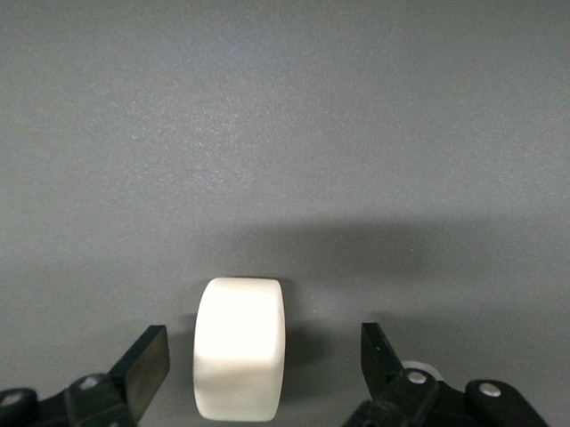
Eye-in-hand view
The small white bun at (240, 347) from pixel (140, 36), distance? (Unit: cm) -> 15.0 centimetres
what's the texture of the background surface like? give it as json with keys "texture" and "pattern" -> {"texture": "fine and slightly speckled", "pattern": "plain"}
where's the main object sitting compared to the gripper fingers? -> it's on the surface, between the left and right gripper fingers.
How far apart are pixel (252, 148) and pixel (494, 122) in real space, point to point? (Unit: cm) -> 11.5 centimetres
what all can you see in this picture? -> a smooth, rounded off-white block, a grey surface, and two black gripper fingers with a bit of something white behind the right one.
